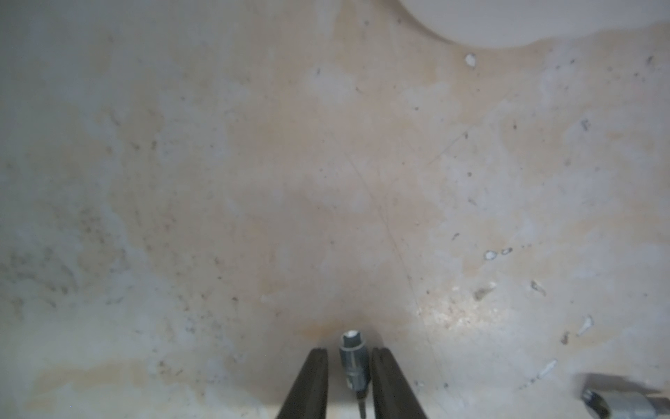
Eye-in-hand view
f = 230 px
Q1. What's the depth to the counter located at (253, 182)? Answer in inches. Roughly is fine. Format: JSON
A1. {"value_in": 3}

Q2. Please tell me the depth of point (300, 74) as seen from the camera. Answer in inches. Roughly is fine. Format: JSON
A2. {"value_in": 3}

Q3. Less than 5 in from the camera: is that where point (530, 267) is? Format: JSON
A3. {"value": true}

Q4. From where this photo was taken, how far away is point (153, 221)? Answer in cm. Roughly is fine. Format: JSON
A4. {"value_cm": 9}

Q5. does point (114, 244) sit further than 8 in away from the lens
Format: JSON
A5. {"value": false}

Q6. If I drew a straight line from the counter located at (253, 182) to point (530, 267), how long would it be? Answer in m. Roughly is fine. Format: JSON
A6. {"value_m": 0.10}

